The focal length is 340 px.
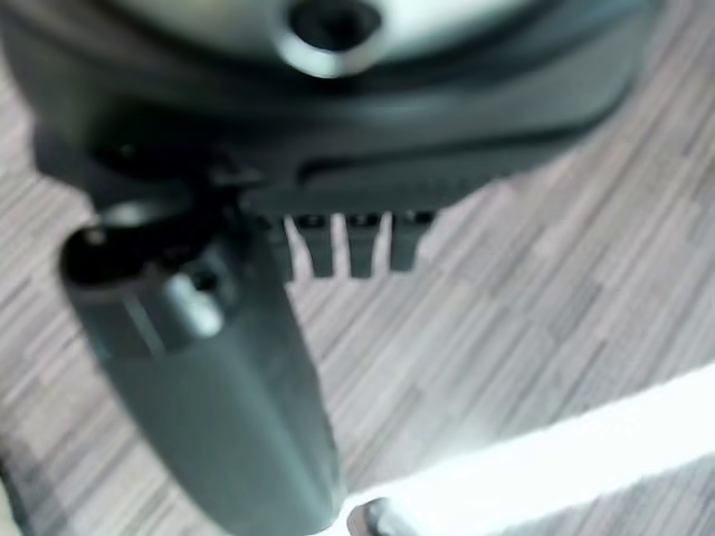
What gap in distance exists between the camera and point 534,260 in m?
0.65

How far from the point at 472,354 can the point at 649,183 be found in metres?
0.49

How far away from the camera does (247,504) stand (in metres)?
0.09

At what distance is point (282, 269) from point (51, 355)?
103.2 centimetres

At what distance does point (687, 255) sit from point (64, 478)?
1293 mm

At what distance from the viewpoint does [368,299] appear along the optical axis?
0.70 metres

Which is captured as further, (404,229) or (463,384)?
(463,384)

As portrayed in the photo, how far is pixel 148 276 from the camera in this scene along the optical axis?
0.06 meters

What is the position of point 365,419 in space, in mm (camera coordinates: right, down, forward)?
(19, 256, 616)

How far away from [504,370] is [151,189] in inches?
25.13

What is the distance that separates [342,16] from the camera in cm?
4.1

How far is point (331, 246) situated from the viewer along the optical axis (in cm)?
12.7

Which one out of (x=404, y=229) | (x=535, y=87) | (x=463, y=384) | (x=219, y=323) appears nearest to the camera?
(x=535, y=87)

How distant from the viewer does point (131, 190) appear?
6.1 centimetres

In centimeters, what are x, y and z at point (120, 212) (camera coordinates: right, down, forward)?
(-4.4, -1.3, 6.3)

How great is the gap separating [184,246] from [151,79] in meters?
0.03

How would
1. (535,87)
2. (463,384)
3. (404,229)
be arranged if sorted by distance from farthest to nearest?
(463,384), (404,229), (535,87)

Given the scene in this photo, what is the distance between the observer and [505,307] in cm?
63.4

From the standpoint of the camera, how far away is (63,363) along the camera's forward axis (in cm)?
81.9

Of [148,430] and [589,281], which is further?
[589,281]

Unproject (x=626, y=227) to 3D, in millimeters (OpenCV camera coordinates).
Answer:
(512, -100, 635)

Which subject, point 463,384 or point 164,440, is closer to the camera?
point 164,440

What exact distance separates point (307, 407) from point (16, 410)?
3.624 feet
